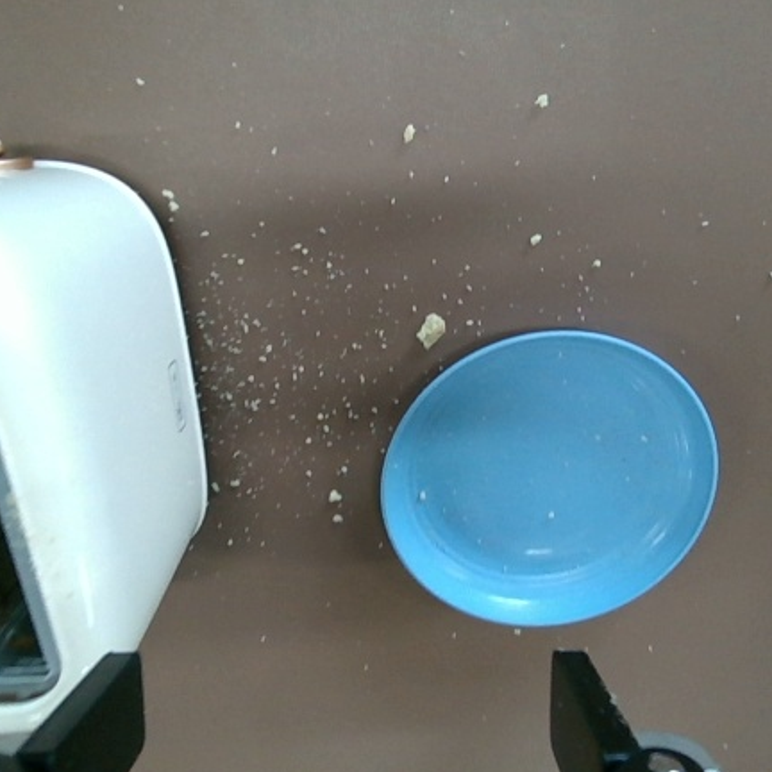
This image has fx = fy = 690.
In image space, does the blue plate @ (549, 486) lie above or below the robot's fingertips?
above

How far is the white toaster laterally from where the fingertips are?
123 mm left

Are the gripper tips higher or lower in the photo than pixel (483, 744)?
higher

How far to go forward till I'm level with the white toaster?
about 80 mm

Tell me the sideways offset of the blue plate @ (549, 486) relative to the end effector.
106 mm right

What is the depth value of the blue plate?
about 429 mm

